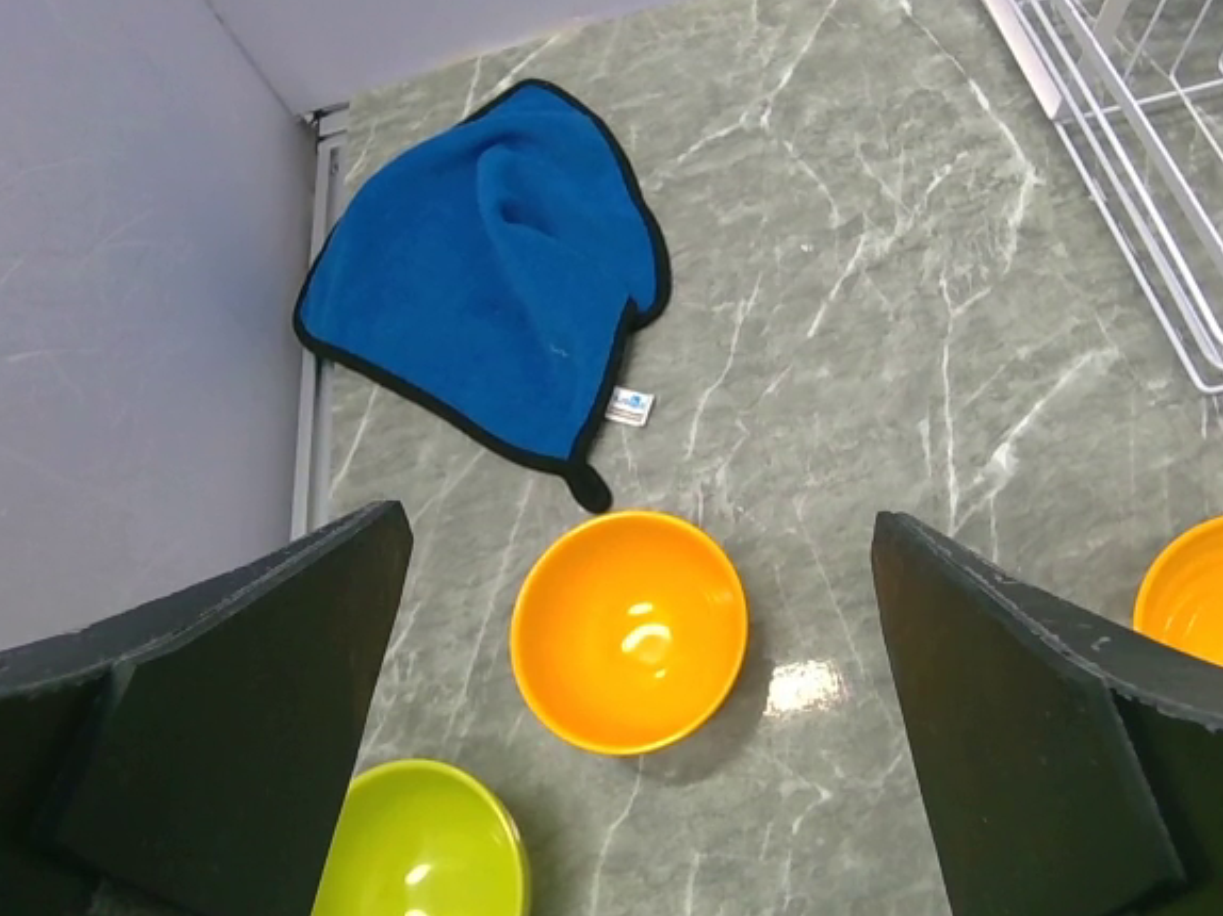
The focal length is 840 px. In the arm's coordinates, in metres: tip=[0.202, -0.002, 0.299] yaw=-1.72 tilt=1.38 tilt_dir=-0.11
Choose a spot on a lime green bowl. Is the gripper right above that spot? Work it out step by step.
Lime green bowl: pixel (425, 857)
Spot straight below the gripper: (775, 745)
Gap right in the image ≈ -0.165 m
Gap up in the image ≈ -0.051 m
Image right, in the arm's axes = (cos(yaw), sin(yaw)) = (cos(-1.72), sin(-1.72)) = (-0.149, -0.989)
Image up, in the arm's axes = (-sin(yaw), cos(yaw)) = (0.989, -0.149)
Move = gap right · image right + gap up · image up = -0.165 · (-0.149, -0.989) + (-0.051) · (0.989, -0.149) = (-0.026, 0.171) m
Target = tip + move = (0.202, -0.002) + (-0.026, 0.171) = (0.176, 0.169) m
Length of the move = √((-0.026)² + 0.171²) = 0.173 m
Lined up (within 0.02 m)? 0.173 ≥ 0.02, so no
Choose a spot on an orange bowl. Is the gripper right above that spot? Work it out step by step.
Orange bowl: pixel (627, 640)
Spot straight below the gripper: (775, 745)
Gap right in the image ≈ -0.071 m
Gap up in the image ≈ 0.049 m
Image right, in the arm's axes = (cos(yaw), sin(yaw)) = (cos(-1.72), sin(-1.72)) = (-0.149, -0.989)
Image up, in the arm's axes = (-sin(yaw), cos(yaw)) = (0.989, -0.149)
Move = gap right · image right + gap up · image up = -0.071 · (-0.149, -0.989) + 0.049 · (0.989, -0.149) = (0.059, 0.063) m
Target = tip + move = (0.202, -0.002) + (0.059, 0.063) = (0.261, 0.061) m
Length of the move = √(0.059² + 0.063²) = 0.086 m
Lined up (within 0.02 m)? 0.086 ≥ 0.02, so no
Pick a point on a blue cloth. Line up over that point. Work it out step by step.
Blue cloth: pixel (486, 277)
Spot straight below the gripper: (775, 745)
Gap right in the image ≈ -0.177 m
Gap up in the image ≈ 0.296 m
Image right, in the arm's axes = (cos(yaw), sin(yaw)) = (cos(-1.72), sin(-1.72)) = (-0.149, -0.989)
Image up, in the arm's axes = (-sin(yaw), cos(yaw)) = (0.989, -0.149)
Move = gap right · image right + gap up · image up = -0.177 · (-0.149, -0.989) + 0.296 · (0.989, -0.149) = (0.319, 0.131) m
Target = tip + move = (0.202, -0.002) + (0.319, 0.131) = (0.521, 0.129) m
Length of the move = √(0.319² + 0.131²) = 0.345 m
Already lined up (within 0.02 m)? 0.345 ≥ 0.02, so no
